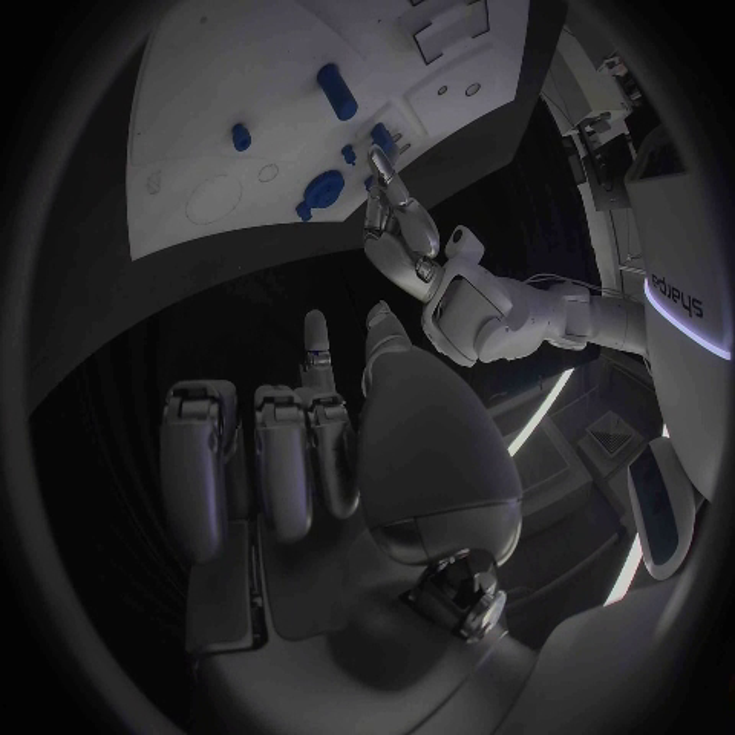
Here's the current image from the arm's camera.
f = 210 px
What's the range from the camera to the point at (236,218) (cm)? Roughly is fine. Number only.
20

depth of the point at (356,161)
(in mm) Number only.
235

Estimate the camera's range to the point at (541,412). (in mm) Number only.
1413

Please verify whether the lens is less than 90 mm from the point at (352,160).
No.

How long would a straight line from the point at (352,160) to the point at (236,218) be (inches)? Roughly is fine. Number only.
6

